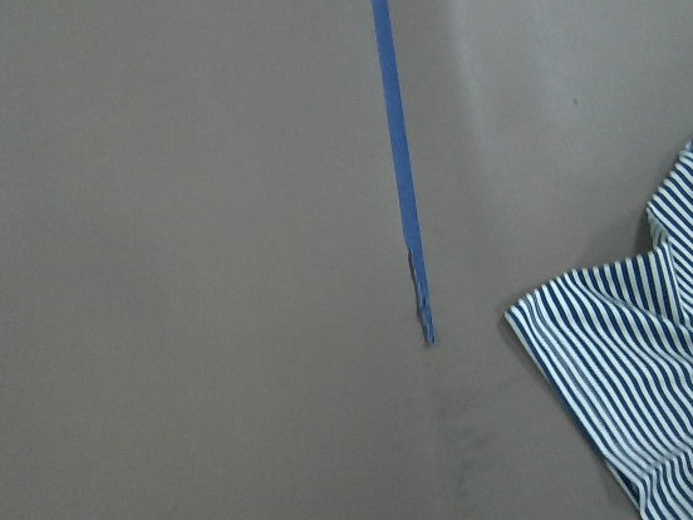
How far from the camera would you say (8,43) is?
0.334m

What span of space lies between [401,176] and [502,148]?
6.9 cm

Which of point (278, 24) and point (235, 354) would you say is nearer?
point (235, 354)

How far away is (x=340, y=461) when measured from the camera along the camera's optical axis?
31.6 centimetres

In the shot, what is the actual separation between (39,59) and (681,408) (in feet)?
1.394

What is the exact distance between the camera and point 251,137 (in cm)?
34.4

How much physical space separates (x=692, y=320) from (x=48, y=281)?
37.4cm

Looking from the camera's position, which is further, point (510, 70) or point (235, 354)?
point (510, 70)

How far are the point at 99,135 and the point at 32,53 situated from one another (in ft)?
0.201

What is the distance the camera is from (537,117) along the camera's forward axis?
0.374 meters

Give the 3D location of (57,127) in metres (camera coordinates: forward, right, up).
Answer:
(0.329, -0.161, 0.074)

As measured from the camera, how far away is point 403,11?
37.4 centimetres

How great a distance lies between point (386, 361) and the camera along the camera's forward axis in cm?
33.1

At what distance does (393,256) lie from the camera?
34.3 centimetres

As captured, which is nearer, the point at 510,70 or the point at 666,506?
the point at 666,506

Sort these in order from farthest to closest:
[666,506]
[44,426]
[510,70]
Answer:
[510,70], [666,506], [44,426]

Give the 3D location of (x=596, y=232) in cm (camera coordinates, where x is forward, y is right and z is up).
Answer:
(36.5, 15.8, 1.7)

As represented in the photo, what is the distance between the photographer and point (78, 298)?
0.314m

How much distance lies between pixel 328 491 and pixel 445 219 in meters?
0.169

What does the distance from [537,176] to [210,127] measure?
7.97 inches

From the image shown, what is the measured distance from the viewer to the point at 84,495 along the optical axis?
296 millimetres

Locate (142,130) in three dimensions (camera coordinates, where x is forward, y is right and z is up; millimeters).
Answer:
(336, -116, 74)

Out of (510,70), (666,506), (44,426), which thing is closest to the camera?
(44,426)
